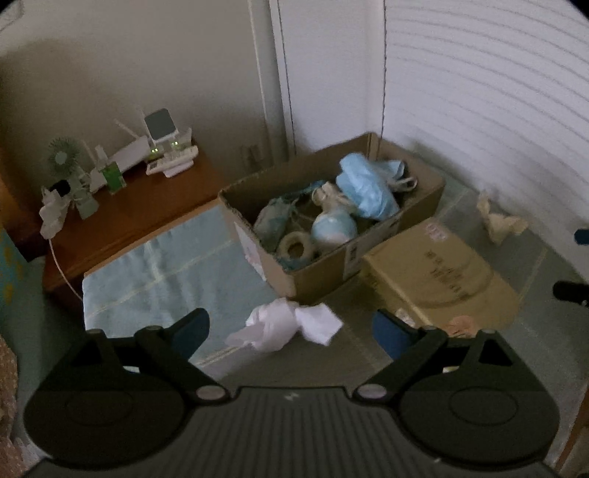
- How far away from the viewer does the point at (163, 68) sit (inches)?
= 24.0
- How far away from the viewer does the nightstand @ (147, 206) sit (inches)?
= 20.1
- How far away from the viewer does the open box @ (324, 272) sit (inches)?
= 9.2
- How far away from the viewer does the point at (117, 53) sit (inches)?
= 19.7
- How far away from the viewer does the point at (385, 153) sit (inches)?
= 13.5
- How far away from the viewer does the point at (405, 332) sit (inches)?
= 4.1
